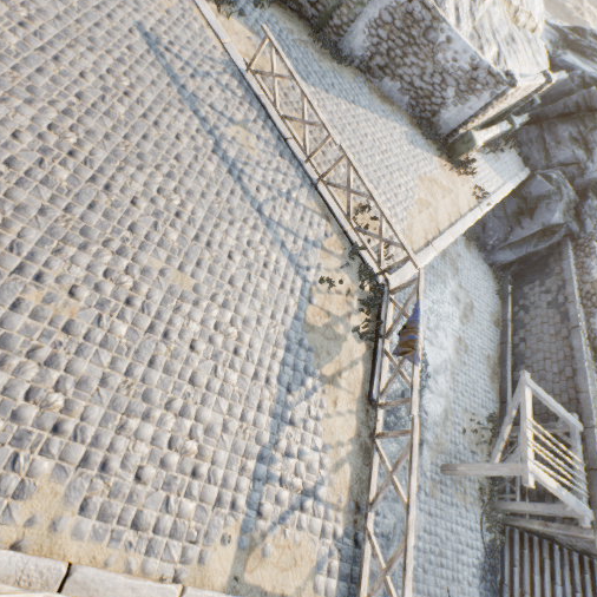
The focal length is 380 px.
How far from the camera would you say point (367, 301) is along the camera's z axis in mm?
9085

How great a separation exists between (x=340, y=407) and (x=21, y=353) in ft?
17.9

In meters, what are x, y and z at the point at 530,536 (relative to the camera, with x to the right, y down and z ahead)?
(8.10, 8.25, 13.76)

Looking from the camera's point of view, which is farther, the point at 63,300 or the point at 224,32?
the point at 224,32

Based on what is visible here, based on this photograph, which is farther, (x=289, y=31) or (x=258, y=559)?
(x=289, y=31)

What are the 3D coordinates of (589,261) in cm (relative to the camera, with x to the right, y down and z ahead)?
(1401, -184, 1811)

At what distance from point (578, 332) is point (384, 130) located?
39.0 ft

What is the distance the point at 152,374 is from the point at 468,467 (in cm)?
1095

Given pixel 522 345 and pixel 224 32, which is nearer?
pixel 224 32

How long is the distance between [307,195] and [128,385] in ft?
19.9

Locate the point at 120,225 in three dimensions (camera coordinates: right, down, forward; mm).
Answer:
(-3071, -1270, 6458)

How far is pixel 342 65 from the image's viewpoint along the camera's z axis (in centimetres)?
1284

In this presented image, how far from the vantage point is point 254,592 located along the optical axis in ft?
18.9

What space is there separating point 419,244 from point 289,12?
898cm

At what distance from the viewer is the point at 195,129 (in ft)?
26.6

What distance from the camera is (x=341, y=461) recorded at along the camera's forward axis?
289 inches

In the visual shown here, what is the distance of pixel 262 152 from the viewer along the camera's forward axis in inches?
356

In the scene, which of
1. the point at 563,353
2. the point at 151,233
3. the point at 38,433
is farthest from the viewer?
the point at 563,353

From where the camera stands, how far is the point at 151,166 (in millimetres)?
7187

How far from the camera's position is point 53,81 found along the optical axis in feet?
21.8

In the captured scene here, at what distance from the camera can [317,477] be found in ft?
22.8

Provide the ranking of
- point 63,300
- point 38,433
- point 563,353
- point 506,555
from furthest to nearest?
point 563,353 > point 506,555 > point 63,300 > point 38,433

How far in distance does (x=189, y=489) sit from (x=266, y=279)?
12.9 feet
